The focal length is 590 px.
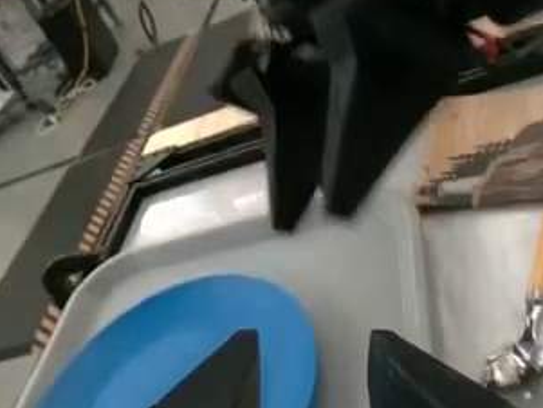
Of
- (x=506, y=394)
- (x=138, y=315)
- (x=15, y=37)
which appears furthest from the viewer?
(x=15, y=37)

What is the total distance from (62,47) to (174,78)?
41.58 inches

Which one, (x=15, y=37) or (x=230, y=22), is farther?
(x=15, y=37)

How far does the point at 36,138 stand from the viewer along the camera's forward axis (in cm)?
375.4

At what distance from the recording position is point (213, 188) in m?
0.685

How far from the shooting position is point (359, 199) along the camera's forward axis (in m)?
0.217

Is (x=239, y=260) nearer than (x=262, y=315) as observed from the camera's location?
No

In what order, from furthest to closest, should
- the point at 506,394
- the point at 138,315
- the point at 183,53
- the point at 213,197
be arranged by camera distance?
the point at 183,53
the point at 213,197
the point at 138,315
the point at 506,394

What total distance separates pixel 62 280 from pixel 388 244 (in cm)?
36.2

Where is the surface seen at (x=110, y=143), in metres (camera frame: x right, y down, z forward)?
(-0.868, -0.322, 3.175)

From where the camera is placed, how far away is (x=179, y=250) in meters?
0.590

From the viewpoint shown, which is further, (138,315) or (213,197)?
(213,197)

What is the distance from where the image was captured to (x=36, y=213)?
2904mm

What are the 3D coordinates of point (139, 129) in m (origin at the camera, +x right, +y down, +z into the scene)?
(-0.701, -0.393, 3.133)

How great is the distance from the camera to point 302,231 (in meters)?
0.550

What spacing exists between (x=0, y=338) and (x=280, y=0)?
228.1 cm

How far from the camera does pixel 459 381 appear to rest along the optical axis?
8.1 cm

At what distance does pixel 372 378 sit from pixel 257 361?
0.070 ft

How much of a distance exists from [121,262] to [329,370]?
0.281 metres

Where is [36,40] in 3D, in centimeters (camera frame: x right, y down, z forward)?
(-183.3, -126.8, 462.6)

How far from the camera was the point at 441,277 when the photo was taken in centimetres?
43.9

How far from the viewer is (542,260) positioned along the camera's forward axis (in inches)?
15.86

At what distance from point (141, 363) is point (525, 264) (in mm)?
317
